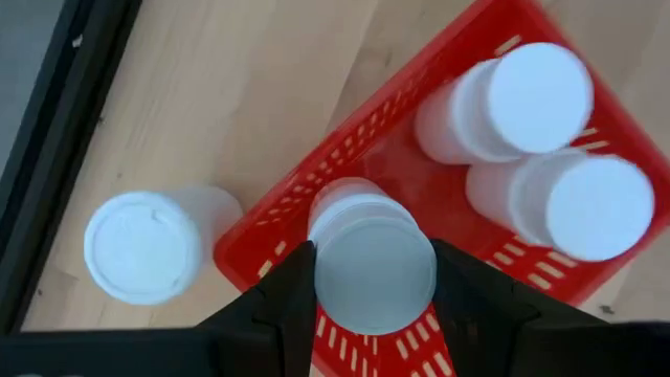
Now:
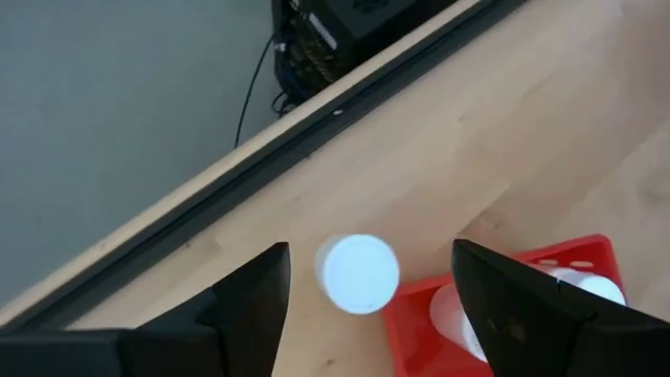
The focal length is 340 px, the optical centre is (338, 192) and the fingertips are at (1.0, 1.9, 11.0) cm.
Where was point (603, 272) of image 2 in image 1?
[536, 37]
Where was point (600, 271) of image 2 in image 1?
[532, 39]
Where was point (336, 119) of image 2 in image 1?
[81, 52]
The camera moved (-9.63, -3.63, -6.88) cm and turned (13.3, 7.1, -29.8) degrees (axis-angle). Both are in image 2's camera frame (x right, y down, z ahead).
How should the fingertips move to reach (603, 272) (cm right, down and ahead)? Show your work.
Match in image 1: (536, 37)
Lens distortion: small
With the camera's turn undone = (536, 37) rotated by (-13.3, -7.1, 29.8) degrees = (504, 222)
Parallax in x = 504 − 603 = -99 px
Pixels from centre = 504 − 338 = 166 px
Depth = (focal length × move right − pixels from centre × move ahead) ÷ parallax = (340 × (-9.63) − 166 × (-6.88)) ÷ (-99) = (-3274.2 − (-1142.08)) ÷ (-99) = -2132.12 ÷ (-99) = 21.5 cm
Right of the camera ≈ 17.0 cm
Down from the camera ≈ 5.2 cm
Offset = (right, down, depth) − fingertips = (17.0, 5.2, 21.5) − (1.0, 1.9, 11.0) = (16.0, 3.3, 10.5) cm
Between the fingers? no
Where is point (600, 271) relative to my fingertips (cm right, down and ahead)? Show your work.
Match in image 1: (532, 39)
Lens distortion: small
With the camera's turn undone = (532, 39) rotated by (-13.3, -7.1, 29.8) degrees = (500, 222)
Parallax in x = 500 − 600 = -100 px
Pixels from centre = 500 − 338 = 162 px
Depth = (focal length × move right − pixels from centre × move ahead) ÷ parallax = (340 × (-9.63) − 162 × (-6.88)) ÷ (-100) = (-3274.2 − (-1114.56)) ÷ (-100) = -2159.64 ÷ (-100) = 21.6 cm
Right of the camera ≈ 16.9 cm
Down from the camera ≈ 5.1 cm
Offset = (right, down, depth) − fingertips = (16.9, 5.1, 21.6) − (1.0, 1.9, 11.0) = (15.9, 3.2, 10.6) cm
Between the fingers? no
